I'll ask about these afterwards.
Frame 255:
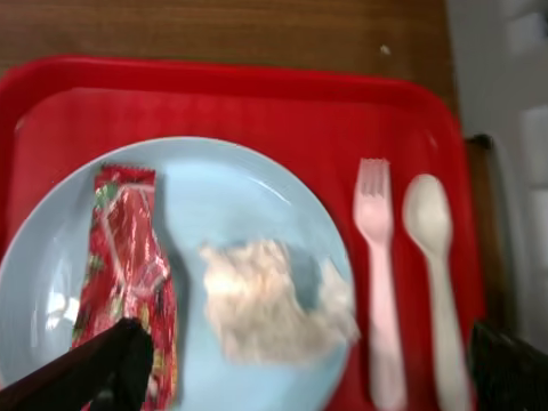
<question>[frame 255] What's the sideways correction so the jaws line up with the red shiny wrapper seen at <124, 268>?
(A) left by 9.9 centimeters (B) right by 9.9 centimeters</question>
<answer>(A) left by 9.9 centimeters</answer>
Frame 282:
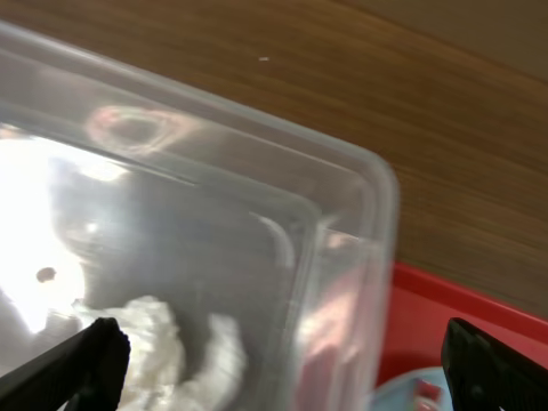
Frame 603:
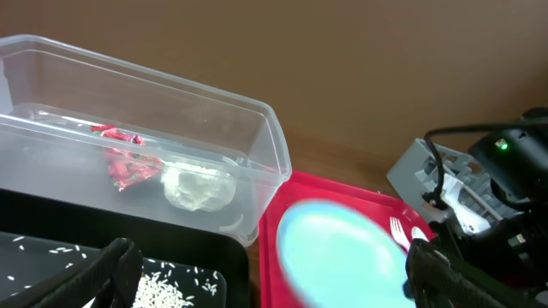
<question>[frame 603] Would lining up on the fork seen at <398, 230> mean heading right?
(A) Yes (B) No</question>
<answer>(A) Yes</answer>
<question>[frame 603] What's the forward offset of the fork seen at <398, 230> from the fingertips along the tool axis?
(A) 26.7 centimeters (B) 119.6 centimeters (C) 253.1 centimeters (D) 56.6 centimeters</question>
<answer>(A) 26.7 centimeters</answer>
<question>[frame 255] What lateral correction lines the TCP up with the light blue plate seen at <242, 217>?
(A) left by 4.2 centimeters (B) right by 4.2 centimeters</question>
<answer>(A) left by 4.2 centimeters</answer>
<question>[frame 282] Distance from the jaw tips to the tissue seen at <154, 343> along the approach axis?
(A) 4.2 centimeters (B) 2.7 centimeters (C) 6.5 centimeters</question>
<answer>(C) 6.5 centimeters</answer>
